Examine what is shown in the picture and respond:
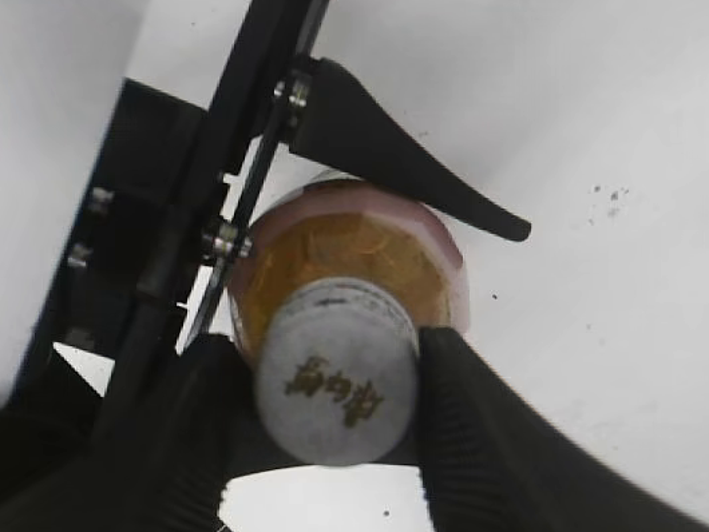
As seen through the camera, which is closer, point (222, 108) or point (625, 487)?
point (625, 487)

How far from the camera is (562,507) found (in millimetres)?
69

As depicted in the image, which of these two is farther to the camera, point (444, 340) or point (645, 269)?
point (645, 269)

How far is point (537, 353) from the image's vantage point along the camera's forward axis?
34.3 cm

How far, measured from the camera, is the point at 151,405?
0.298ft

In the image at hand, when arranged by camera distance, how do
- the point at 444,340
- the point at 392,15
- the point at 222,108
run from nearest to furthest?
1. the point at 444,340
2. the point at 222,108
3. the point at 392,15

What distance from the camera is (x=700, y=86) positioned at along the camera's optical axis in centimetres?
32.5

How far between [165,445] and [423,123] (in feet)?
0.866

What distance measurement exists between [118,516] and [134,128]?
9.2 centimetres

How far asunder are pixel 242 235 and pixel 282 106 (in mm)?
35

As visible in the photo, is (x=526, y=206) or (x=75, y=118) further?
(x=526, y=206)

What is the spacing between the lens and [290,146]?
0.505 feet

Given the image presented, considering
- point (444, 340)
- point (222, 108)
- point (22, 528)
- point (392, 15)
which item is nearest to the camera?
point (22, 528)

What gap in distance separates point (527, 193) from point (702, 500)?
0.621 feet

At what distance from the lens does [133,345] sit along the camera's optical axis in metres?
0.140

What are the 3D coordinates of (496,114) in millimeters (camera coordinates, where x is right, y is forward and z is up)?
(70, 323, 75)

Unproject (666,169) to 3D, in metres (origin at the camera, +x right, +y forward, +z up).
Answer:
(0.154, 0.331, 0.048)

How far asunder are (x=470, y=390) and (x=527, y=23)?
268 mm

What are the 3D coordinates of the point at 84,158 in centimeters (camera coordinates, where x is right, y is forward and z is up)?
(-3.5, 8.3, 1.4)

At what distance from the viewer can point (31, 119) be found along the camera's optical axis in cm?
7.9

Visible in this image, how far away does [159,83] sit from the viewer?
0.310 metres

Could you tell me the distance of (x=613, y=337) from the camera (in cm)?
34.3

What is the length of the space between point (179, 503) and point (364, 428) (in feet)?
0.115
